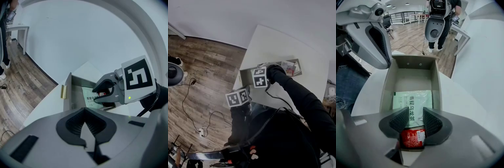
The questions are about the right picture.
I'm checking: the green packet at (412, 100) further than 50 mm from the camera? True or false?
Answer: true
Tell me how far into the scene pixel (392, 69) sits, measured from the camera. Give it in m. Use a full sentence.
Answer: In camera coordinates, pixel (392, 69) has a depth of 0.103 m.
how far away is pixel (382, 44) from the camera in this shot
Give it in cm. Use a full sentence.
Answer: The distance from the camera to pixel (382, 44) is 6.4 cm.
